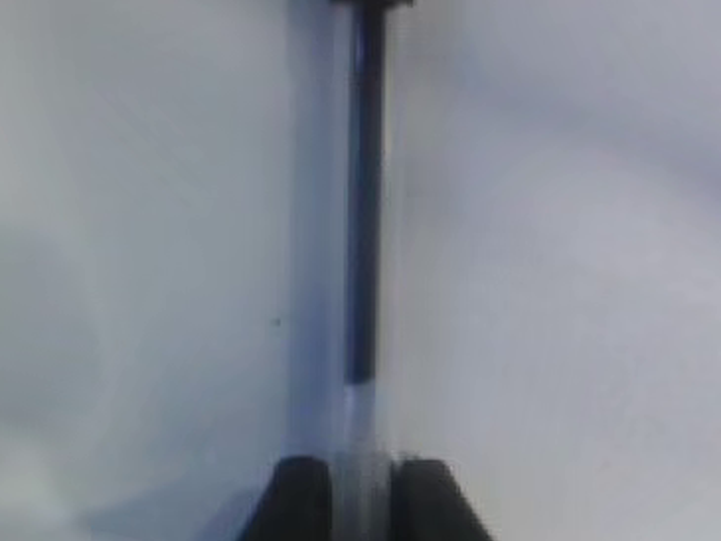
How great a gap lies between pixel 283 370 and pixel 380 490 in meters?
0.02

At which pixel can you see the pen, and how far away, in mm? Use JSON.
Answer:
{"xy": [366, 249], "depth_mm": 121}

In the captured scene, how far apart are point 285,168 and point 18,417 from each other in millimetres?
47

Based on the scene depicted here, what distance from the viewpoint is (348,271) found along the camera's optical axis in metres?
0.12

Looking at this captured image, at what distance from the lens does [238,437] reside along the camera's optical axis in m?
0.12

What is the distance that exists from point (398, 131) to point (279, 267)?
0.02 meters

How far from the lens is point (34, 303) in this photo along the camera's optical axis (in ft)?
0.41

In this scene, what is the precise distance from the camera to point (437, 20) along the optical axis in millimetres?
121

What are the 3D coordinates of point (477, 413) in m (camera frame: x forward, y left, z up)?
(0.124, -0.015, -0.018)

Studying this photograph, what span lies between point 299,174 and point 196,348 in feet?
0.09

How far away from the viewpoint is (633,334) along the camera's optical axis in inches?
4.85

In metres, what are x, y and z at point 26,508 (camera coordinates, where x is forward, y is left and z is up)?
(0.126, 0.043, -0.031)

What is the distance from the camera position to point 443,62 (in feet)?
0.40

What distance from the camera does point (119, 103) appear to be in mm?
122

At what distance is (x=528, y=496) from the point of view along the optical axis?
0.12 metres
